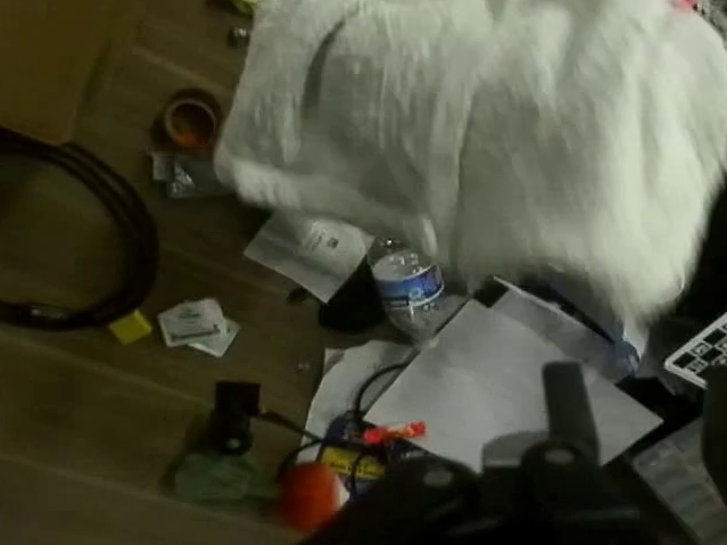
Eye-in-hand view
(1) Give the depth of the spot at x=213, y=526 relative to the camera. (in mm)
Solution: 1077 mm.
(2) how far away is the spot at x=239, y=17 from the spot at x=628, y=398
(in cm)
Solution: 56.0 cm.
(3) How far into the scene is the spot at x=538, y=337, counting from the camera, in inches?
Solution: 35.1 in.
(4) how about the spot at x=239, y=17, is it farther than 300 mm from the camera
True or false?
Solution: True.
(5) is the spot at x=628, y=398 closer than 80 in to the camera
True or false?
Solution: True.
